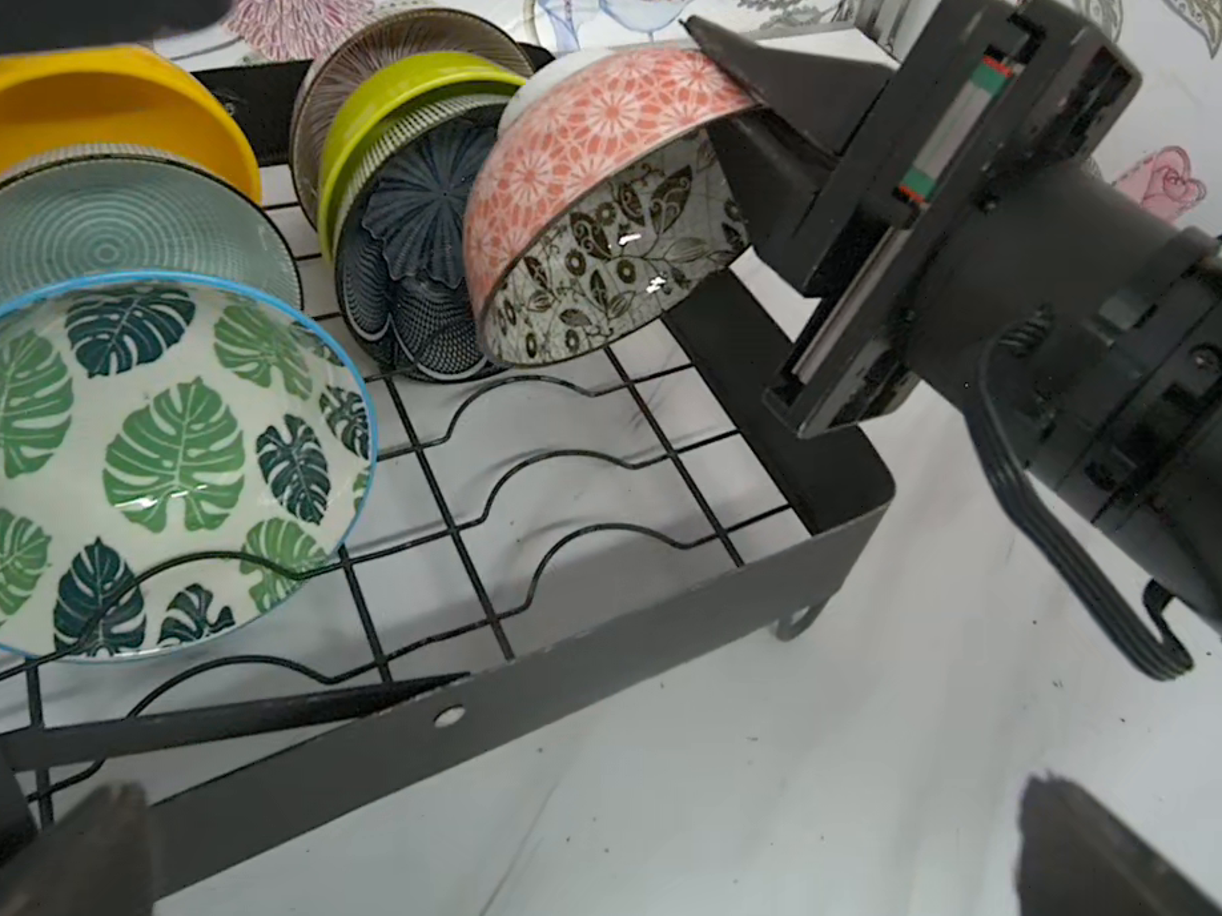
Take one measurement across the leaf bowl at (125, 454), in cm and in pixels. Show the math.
Actual span ≈ 11.0 cm
Edge pixels: (55, 285), (212, 636)
Span in pixels = √((212 - 55)² + (636 - 285)²) = 385 px
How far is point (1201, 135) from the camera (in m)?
0.570
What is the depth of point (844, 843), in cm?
28.4
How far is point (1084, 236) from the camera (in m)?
0.182
